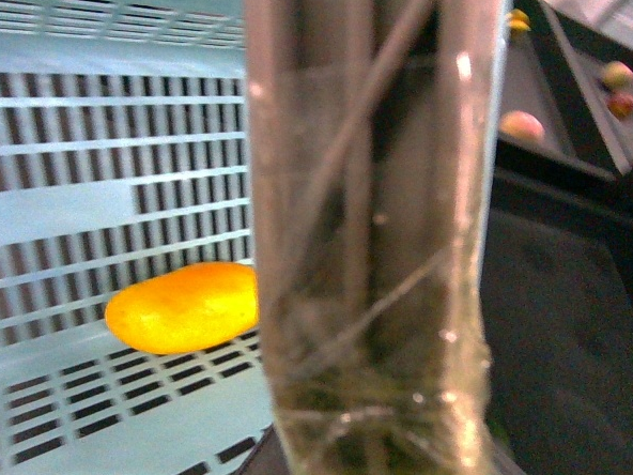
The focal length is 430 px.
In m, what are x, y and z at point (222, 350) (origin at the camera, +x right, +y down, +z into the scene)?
(-0.067, 0.080, 0.303)

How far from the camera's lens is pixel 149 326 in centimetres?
27.9

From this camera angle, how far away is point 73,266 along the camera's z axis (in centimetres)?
28.6

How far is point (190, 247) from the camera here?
13.10 inches

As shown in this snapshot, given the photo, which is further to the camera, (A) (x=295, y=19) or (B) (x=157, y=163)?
(B) (x=157, y=163)

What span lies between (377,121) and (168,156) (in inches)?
10.02

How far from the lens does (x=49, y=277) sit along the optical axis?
0.922 feet

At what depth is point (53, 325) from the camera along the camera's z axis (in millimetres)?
287

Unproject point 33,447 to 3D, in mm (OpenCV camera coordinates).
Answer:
(-159, 118, 235)

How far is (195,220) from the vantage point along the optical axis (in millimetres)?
328

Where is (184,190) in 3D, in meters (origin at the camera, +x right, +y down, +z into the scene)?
(-0.098, -0.034, 0.316)

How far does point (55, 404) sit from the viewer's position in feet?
0.853

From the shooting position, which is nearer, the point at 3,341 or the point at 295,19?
the point at 295,19

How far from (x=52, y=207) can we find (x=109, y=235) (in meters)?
0.040

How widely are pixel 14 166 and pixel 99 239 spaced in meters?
0.067

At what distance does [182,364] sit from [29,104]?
18.8 centimetres

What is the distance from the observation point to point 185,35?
25.6 cm

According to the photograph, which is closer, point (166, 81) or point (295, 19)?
point (295, 19)

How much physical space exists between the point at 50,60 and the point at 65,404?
208mm

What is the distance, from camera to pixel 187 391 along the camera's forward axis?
0.904 ft

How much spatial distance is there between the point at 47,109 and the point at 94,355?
0.161 metres
